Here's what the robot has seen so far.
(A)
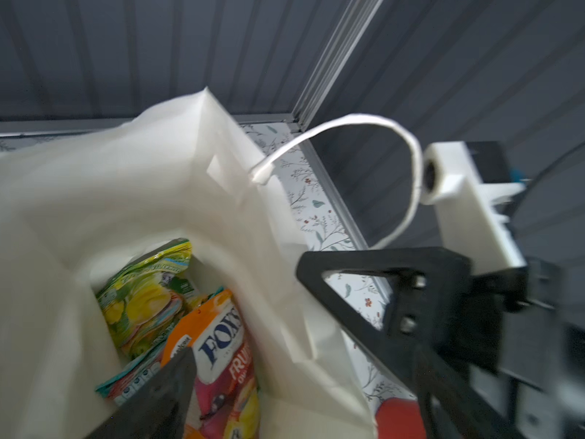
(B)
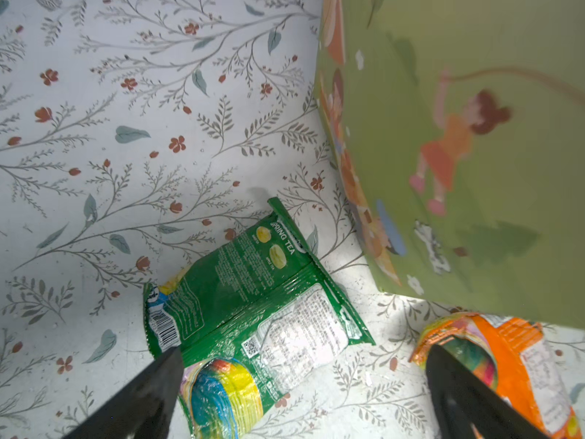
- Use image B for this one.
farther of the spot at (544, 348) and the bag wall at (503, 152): the spot at (544, 348)
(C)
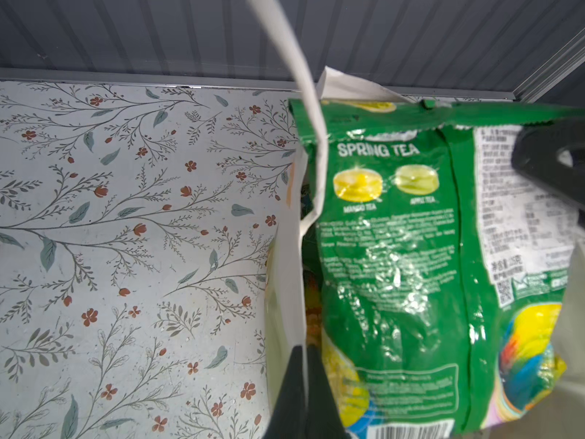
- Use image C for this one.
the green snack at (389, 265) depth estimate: 9.9 cm
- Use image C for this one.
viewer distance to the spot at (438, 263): 10.2 cm
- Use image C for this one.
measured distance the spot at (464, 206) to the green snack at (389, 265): 4.4 cm
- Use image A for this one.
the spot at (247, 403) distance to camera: 22.0 cm
